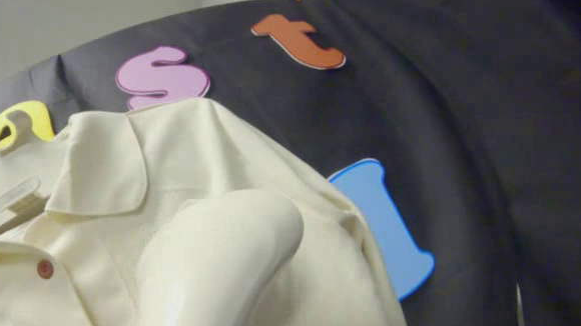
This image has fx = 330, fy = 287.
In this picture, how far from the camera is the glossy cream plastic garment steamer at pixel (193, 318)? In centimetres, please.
9.0

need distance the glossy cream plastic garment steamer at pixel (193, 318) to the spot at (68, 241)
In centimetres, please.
14.6

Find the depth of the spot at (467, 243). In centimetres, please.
59.4

